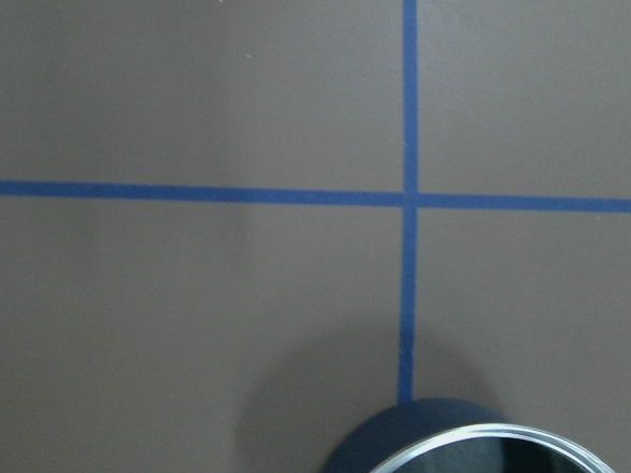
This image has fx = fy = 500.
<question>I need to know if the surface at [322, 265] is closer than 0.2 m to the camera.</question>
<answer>nope</answer>
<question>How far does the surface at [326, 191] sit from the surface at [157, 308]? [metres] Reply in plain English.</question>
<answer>As the crow flies, the surface at [157, 308] to the surface at [326, 191] is 0.133 m.</answer>
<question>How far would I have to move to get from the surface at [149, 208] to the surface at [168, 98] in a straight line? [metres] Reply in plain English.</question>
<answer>Taking depth into account, the surface at [149, 208] and the surface at [168, 98] are 0.074 m apart.</answer>
